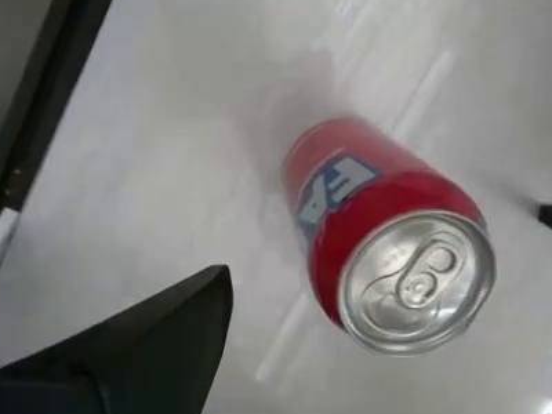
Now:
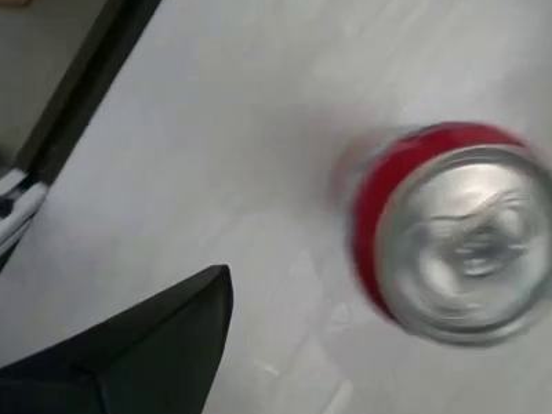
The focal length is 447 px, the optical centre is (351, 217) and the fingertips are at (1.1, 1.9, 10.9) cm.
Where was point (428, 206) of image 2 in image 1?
[370, 271]
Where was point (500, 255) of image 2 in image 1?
[435, 287]
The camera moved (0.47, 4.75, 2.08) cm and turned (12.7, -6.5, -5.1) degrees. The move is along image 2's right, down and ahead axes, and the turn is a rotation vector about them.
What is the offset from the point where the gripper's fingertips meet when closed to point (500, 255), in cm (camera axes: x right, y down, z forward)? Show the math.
Match in image 1: (435, 287)
Lens distortion: small
With the camera's turn undone = (435, 287) rotated by (-12.7, 6.5, 5.1) degrees = (484, 408)
Shift in y = 408 - 255 = 153 px
Pixels from centre = 408 - 217 = 191 px
Depth = (focal length · move down - pixels from centre · move ahead) / shift = (447 · 4.75 - 191 · 2.08) / 153 = (2123.25 - 397.28) / 153 = 1725.97 / 153 = 11.3 cm
Right of the camera = (x - centre x) · depth / focal length = (500 - 351) · 11.3 / 447 = 3.8 cm
Down from the camera = (y - centre y) · depth / focal length = (255 - 217) · 11.3 / 447 = 1.0 cm
From the fingertips = (right, down, depth) - fingertips = (3.8, 1.0, 11.3) - (1.1, 1.9, 10.9) = (2.7, -0.9, 0.4) cm
Would the fingertips close on that exact spot? maybe
